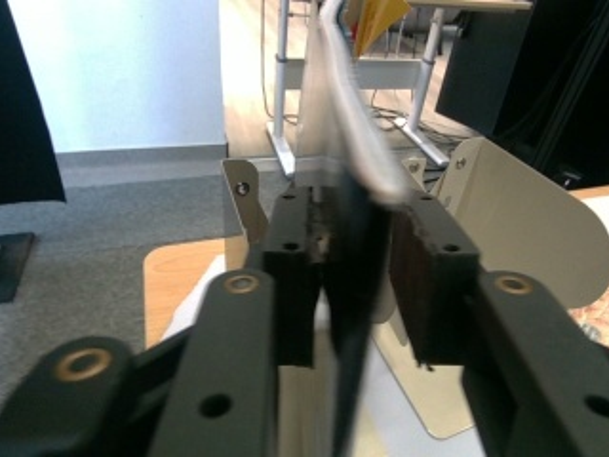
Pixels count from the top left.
If I'm looking through this camera, how far away is the surface at (236, 61)? [centimeters]
286cm.
Which one is less deep in the scene, the surface at (92, 67) or the surface at (522, 80)?
The surface at (92, 67).
How far off is the surface at (520, 73) from whoever took this picture? [centimeters]
170cm.
Is the surface at (446, 296) or is the surface at (59, 88) the farther one from the camera?
The surface at (59, 88).
What's the as-the-crow-flies distance from the surface at (446, 296) to the surface at (520, 73)? [centimeters]
197cm.
